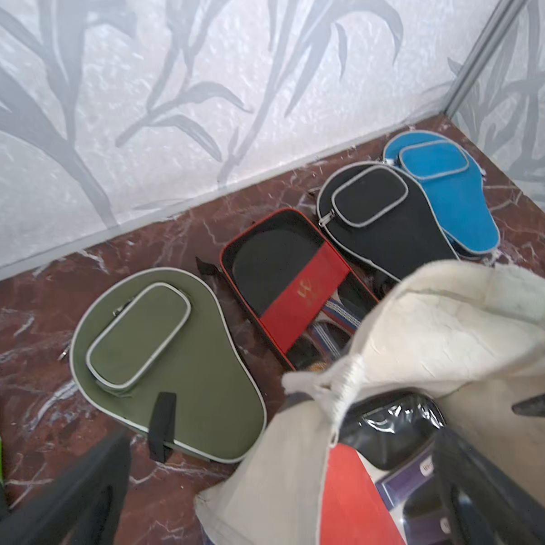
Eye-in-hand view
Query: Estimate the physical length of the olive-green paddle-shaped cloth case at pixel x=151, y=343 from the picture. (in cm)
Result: It comes to about 25.2 cm.
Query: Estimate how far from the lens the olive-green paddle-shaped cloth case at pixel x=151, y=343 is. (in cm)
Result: It's 41.1 cm away.
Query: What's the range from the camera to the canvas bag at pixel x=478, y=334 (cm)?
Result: I'd estimate 23.7 cm.
